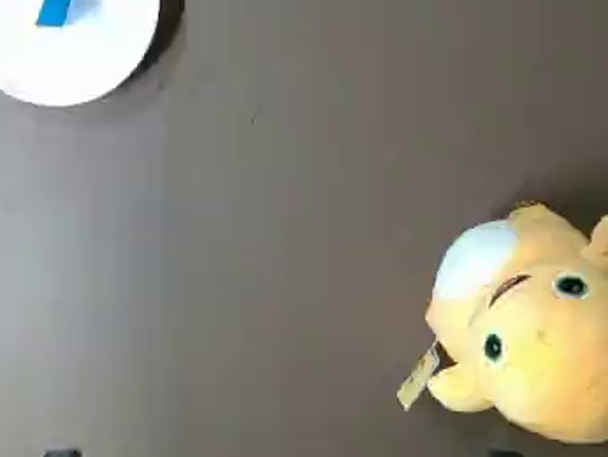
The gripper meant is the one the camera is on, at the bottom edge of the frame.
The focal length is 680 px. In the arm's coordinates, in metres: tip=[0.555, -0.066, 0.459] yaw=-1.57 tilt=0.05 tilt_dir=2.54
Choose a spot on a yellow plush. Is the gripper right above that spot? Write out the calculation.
Yellow plush: at (535, 319)
Going straight down, the gripper lands at: (337, 197)
Gap right in the picture ~ 0.122 m
Gap up in the picture ~ -0.046 m
Picture right, in the arm's axes = (cos(yaw), sin(yaw)) = (cos(-1.57), sin(-1.57)) = (0.001, -1.000)
Picture up, in the arm's axes = (-sin(yaw), cos(yaw)) = (1.000, 0.001)
Move = gap right * picture right + gap up * picture up = 0.122 * (0.001, -1.000) + (-0.046) * (1.000, 0.001) = (-0.046, -0.122) m
Goal = tip + move = (0.555, -0.066) + (-0.046, -0.122) = (0.509, -0.188) m
Length of the move = sqrt((-0.046)**2 + (-0.122)**2) = 0.130 m
Lined up (within 0.02 m)? 0.130 >= 0.02, so no
